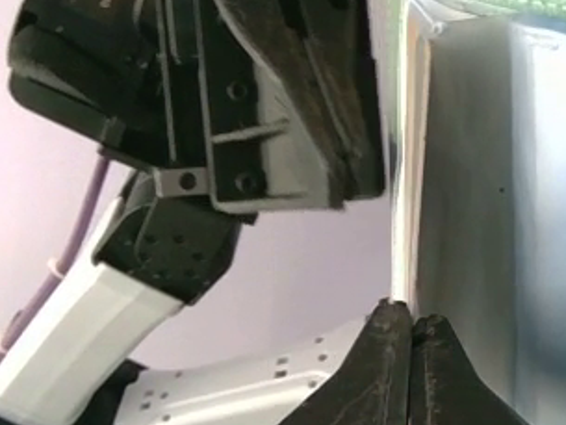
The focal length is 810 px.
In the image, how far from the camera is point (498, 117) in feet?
0.41

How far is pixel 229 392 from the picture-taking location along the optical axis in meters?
0.50

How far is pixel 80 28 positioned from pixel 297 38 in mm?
131

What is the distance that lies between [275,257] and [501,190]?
661 millimetres

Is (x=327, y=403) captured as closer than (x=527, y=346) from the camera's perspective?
Yes

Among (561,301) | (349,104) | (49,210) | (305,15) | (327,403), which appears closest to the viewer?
(327,403)

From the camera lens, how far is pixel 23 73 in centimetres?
34.9

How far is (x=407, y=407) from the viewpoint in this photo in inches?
3.79

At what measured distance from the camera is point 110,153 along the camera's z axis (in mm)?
373

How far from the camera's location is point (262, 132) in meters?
0.24

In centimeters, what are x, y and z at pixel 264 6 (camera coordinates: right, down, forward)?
(-0.4, -6.0, 23.9)

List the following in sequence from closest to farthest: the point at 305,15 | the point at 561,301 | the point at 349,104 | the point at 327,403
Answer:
the point at 327,403 → the point at 561,301 → the point at 349,104 → the point at 305,15

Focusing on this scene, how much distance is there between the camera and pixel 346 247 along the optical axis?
0.78m

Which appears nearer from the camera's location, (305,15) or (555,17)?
(555,17)

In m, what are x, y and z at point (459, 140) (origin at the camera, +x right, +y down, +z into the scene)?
(0.030, -0.012, 0.135)

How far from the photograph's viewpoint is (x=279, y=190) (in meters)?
0.24

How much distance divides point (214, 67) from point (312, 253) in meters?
0.53

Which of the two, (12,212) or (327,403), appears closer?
(327,403)

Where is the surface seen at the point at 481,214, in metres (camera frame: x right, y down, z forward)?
(0.034, 0.000, 0.133)

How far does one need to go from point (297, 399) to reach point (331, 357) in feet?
0.10

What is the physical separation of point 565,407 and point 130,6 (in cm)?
26.4

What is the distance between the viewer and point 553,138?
117mm

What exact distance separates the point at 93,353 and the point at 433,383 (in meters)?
0.39
